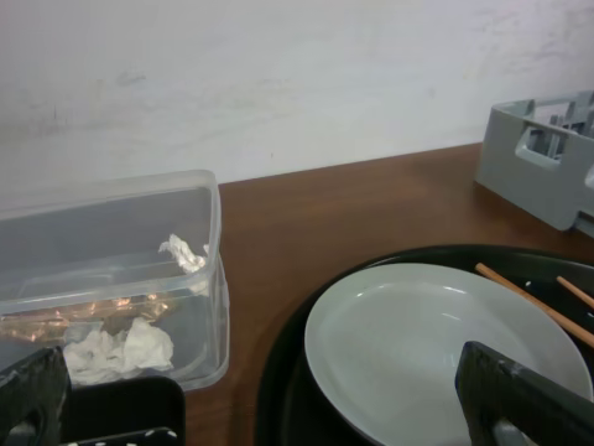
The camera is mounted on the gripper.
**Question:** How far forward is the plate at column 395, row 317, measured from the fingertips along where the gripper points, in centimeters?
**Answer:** Around 20.1 centimeters forward.

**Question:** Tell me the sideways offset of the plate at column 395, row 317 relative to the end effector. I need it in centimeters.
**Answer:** Approximately 11.1 centimeters right.

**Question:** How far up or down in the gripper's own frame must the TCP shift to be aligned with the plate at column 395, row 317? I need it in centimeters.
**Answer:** For the arm to point straight at the plate at column 395, row 317, its up/down shift in gripper coordinates is 14.9 centimeters down.

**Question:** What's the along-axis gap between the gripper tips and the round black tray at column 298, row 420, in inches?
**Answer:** That'd be 4.4 inches.

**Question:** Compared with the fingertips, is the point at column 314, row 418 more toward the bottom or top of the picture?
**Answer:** The point at column 314, row 418 is nearer the bottom of the picture than the fingertips.

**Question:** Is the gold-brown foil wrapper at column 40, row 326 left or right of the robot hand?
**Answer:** The gold-brown foil wrapper at column 40, row 326? left.

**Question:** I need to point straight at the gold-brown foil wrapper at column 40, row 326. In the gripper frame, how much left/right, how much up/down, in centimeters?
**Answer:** Move the gripper 16.8 centimeters left and 12.8 centimeters down.

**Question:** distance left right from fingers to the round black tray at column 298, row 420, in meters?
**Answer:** Roughly 0.023 meters right.

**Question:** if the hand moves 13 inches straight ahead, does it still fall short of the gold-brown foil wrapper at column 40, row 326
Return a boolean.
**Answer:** False

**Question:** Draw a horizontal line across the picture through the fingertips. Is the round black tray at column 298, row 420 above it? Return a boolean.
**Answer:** False.

